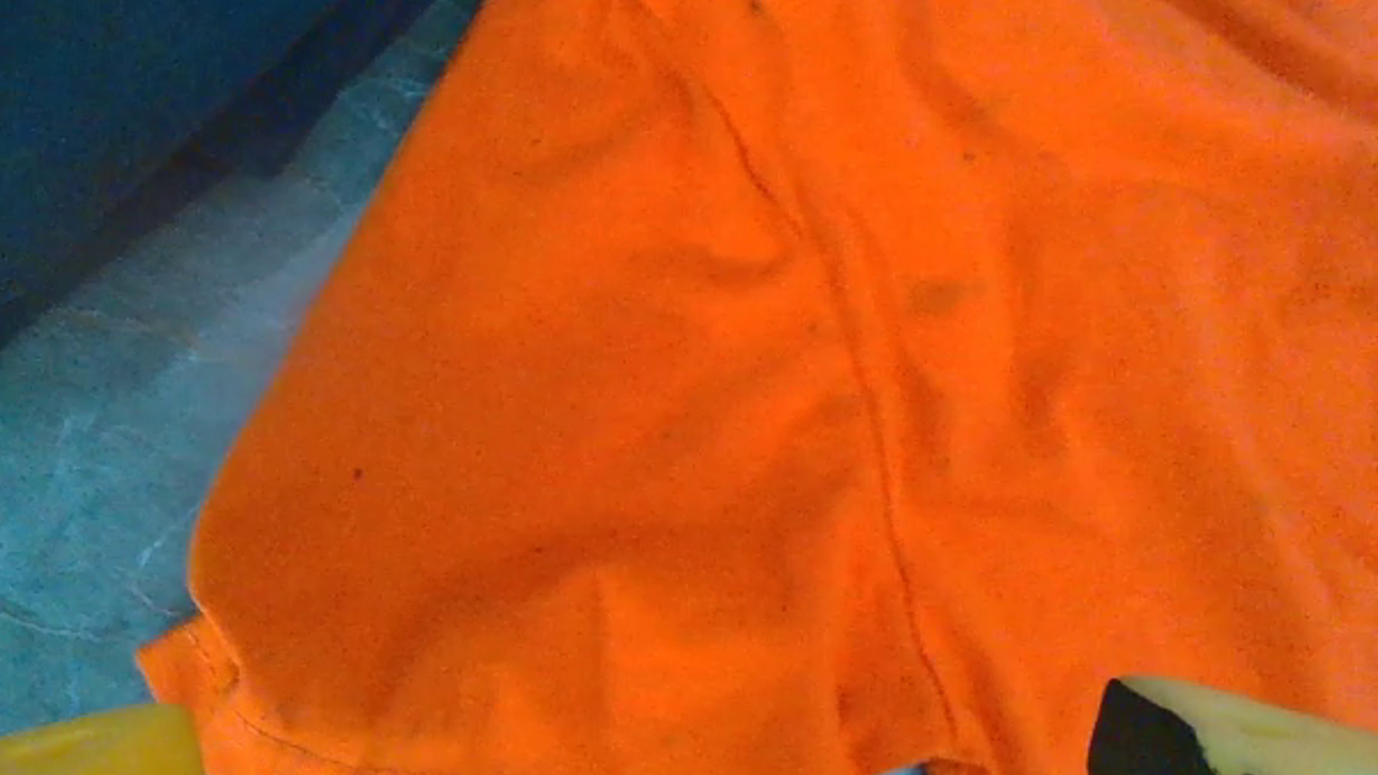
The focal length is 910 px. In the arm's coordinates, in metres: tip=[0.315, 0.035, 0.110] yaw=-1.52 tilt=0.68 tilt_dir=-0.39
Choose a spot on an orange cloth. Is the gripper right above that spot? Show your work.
Orange cloth: pixel (833, 357)
Spot straight below the gripper: (494, 636)
Offset right in the image ≈ 0.080 m
Offset up in the image ≈ 0.061 m
Image right, in the arm's axes = (cos(yaw), sin(yaw)) = (cos(-1.52), sin(-1.52)) = (0.051, -0.999)
Image up, in the arm's axes = (-sin(yaw), cos(yaw)) = (0.999, 0.051)
Move = offset right × image right + offset up × image up = 0.080 × (0.051, -0.999) + 0.061 × (0.999, 0.051) = (0.065, -0.077) m
New position = tip + move = (0.315, 0.035) + (0.065, -0.077) = (0.380, -0.042) m
Distance to move = √(0.065² + (-0.077)²) = 0.101 m
Lined up (within 0.02 m)? 0.101 ≥ 0.02, so no
